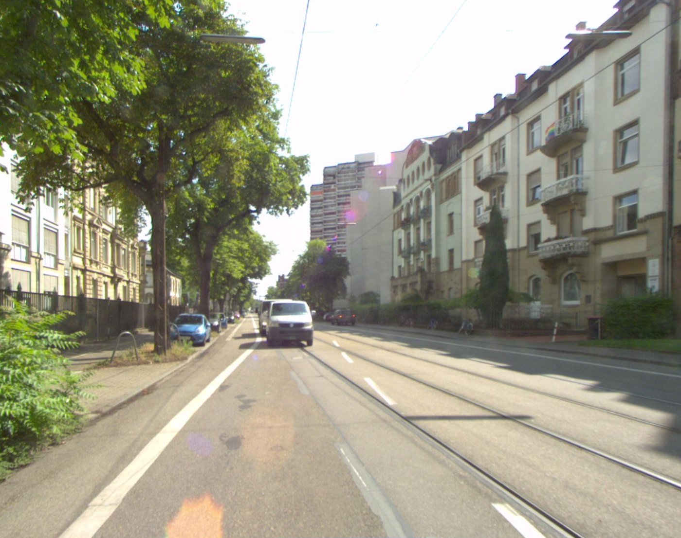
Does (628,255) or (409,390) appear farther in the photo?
(628,255)

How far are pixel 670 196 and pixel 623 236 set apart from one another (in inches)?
125

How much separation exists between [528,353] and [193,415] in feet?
48.9

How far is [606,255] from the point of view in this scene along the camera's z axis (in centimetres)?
2595

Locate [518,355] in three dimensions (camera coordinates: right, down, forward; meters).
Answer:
(6.46, 3.30, 17.31)

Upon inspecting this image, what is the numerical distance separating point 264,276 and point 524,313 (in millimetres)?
47040

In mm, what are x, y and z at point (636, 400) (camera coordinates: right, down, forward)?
(5284, 2430, 8627)

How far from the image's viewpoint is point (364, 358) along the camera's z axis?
15.0 metres

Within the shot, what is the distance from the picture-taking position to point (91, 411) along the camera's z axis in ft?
22.4

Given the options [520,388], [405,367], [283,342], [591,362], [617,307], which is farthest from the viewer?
[617,307]

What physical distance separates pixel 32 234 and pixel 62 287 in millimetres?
5091

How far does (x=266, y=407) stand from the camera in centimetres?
715

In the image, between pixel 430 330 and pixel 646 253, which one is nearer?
pixel 646 253

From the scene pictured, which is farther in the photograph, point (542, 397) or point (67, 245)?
point (67, 245)

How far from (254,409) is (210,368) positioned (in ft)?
19.5

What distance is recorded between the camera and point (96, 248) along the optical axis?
3471 centimetres

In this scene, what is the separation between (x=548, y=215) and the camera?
3134 cm

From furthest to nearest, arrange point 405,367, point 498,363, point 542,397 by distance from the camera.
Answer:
point 498,363 > point 405,367 > point 542,397

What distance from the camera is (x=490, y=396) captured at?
8.47 m

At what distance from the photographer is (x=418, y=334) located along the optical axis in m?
30.0

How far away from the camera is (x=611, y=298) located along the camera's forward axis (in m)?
26.0

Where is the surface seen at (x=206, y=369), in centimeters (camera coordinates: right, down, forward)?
(-388, 289, 1204)

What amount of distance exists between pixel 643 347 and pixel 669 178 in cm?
942
